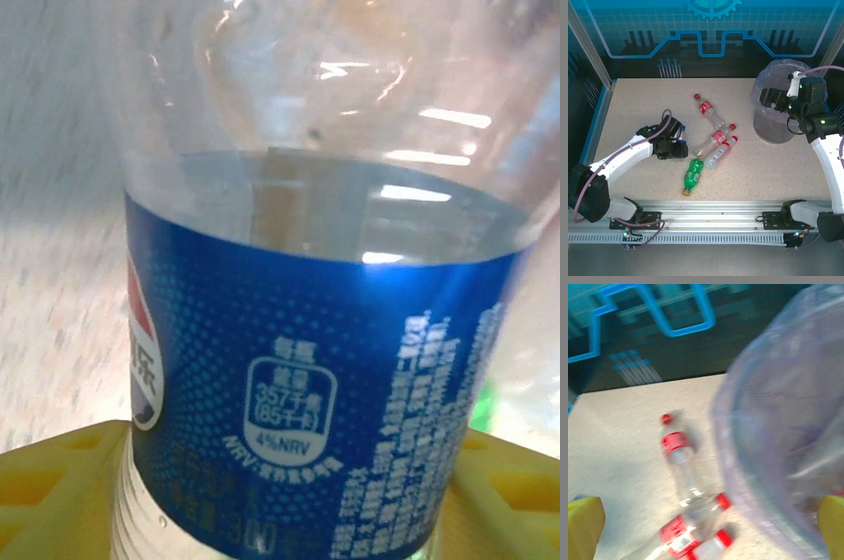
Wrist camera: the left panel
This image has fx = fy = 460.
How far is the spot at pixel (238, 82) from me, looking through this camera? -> 17.7 centimeters.
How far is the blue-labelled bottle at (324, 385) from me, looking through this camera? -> 5.2 centimeters.
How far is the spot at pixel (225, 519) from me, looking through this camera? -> 6.0 centimeters.
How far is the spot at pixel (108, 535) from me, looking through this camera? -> 7.8 centimeters.
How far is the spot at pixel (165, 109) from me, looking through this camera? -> 17.1 centimeters.
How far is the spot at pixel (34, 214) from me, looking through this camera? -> 16.4 centimeters.
